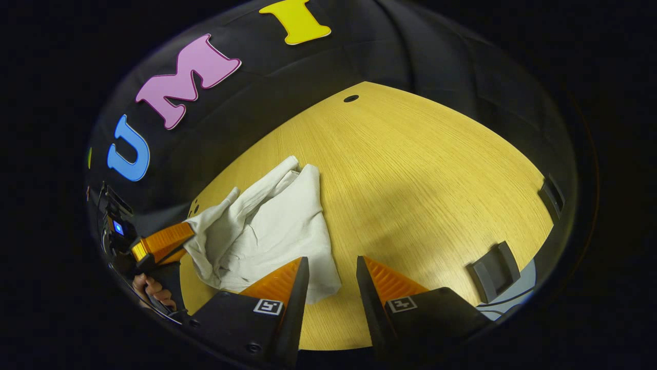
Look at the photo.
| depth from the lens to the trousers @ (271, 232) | 265 mm |
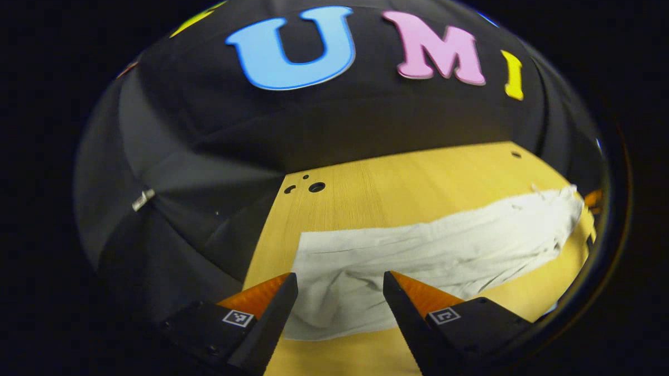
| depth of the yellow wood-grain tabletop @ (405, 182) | 472 mm |
